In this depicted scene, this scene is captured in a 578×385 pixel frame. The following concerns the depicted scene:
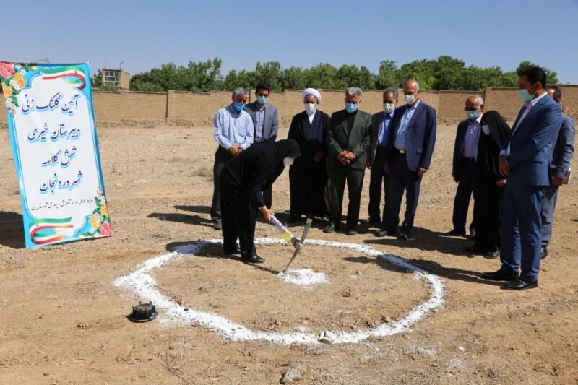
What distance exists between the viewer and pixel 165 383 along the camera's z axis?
12.7 feet

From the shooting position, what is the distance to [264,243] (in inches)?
295

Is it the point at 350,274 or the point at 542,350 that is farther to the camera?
the point at 350,274

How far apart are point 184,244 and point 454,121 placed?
28480mm

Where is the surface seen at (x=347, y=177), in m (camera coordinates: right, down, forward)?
(0.84, -0.22, 8.02)

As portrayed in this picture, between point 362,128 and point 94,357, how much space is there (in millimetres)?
4976

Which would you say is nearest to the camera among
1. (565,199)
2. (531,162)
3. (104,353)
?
(104,353)

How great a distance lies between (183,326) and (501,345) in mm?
2659

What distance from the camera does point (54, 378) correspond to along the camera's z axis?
155 inches

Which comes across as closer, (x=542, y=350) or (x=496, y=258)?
(x=542, y=350)

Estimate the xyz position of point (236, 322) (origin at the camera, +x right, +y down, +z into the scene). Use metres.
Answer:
(-0.46, 1.15, 4.93)

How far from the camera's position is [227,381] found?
155 inches

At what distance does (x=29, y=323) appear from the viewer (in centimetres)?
482

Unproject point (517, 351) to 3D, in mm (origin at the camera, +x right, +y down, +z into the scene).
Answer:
(1821, 1266, 4449)

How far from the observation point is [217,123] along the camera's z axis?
807 cm

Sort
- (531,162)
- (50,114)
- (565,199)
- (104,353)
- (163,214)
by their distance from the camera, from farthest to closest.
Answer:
1. (565,199)
2. (163,214)
3. (50,114)
4. (531,162)
5. (104,353)

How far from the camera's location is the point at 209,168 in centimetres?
1398

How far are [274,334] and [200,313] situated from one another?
78 cm

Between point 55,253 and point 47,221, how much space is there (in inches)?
17.6

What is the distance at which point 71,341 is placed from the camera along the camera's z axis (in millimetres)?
4500

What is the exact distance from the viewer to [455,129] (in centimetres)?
2888

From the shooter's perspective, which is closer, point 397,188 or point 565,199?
point 397,188

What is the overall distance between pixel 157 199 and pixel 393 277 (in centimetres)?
538
